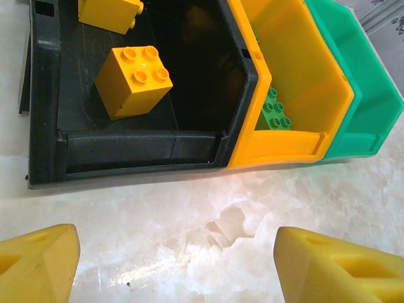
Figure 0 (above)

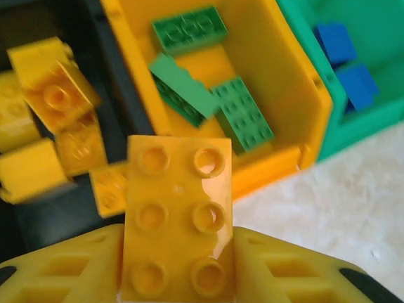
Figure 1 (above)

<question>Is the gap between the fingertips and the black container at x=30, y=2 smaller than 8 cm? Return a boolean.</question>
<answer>false</answer>
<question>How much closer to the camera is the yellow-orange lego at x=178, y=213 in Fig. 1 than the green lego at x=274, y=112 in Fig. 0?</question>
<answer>18.0 cm</answer>
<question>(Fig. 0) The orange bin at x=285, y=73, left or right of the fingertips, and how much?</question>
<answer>right 10.8 cm</answer>
